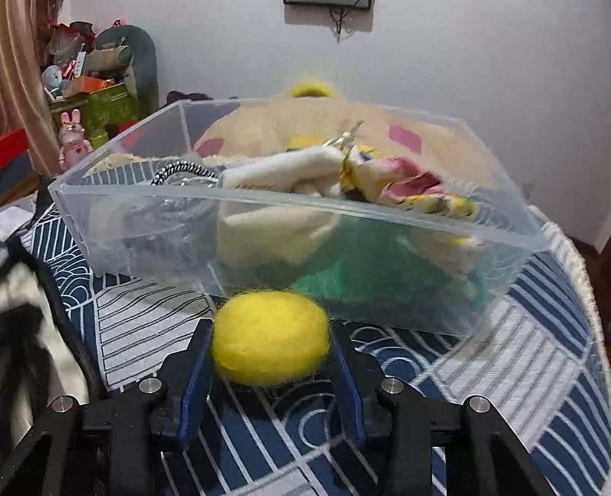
Which of the spot at (259, 22) and the spot at (490, 321) is at the greater distance from the camera?
I'd go with the spot at (259, 22).
Which of the spot at (100, 143) and the spot at (241, 410) is at the greater distance from the camera?
I'd go with the spot at (100, 143).
Which of the spot at (399, 292) and the spot at (46, 128) is at the greater distance from the camera?
I'd go with the spot at (46, 128).
What is the Euclidean distance between the spot at (241, 410) and the spot at (451, 81)? (Unit: centimeters)
Roughly 154.5 centimeters.
depth of the spot at (451, 81)
(Unit: centimeters)
That's 116.0 centimeters.
Estimate the true distance between the spot at (259, 22) and the spot at (46, 128). (Unit: centimeters)
Roughly 126.7 centimeters.
